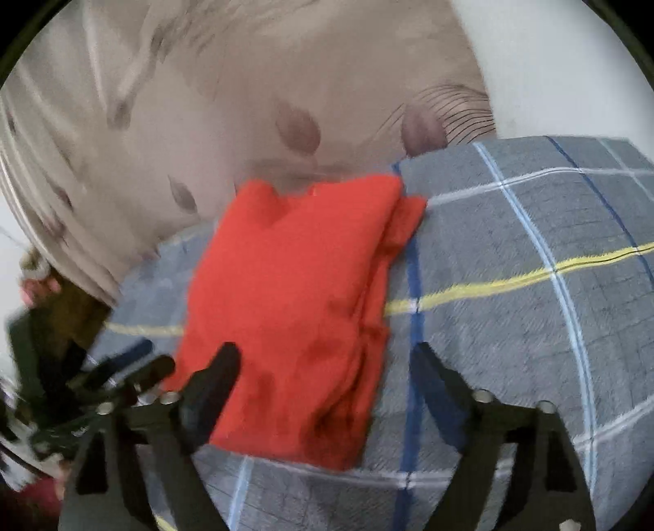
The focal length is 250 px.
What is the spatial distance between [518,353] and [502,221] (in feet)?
0.35

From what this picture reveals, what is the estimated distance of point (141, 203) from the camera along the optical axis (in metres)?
0.45

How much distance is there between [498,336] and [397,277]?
0.269 ft

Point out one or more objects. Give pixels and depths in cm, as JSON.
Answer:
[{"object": "red cloth", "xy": [294, 294], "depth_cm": 16.9}]

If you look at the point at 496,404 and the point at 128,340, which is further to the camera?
the point at 128,340

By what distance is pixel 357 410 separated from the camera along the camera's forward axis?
0.12 metres

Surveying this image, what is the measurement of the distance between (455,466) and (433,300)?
0.10 m

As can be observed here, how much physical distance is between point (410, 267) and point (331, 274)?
58 mm

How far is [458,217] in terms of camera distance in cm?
18.2

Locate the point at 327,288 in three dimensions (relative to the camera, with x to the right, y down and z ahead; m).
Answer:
(0.000, 0.007, 0.161)

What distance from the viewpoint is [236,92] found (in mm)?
237

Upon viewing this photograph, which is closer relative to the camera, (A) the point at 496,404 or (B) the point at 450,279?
(A) the point at 496,404

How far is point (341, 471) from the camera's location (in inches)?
4.08

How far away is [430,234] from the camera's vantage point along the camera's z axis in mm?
186

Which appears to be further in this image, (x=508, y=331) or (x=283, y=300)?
(x=283, y=300)

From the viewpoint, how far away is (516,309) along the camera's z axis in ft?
0.38

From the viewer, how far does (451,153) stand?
232 mm

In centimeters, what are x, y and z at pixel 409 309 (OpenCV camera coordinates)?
(5.3, 2.1, 15.3)
